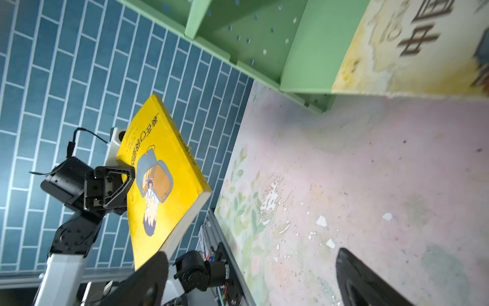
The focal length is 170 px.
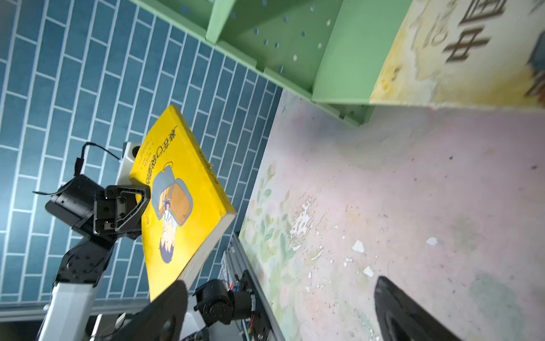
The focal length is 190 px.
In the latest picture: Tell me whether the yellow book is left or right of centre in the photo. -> left
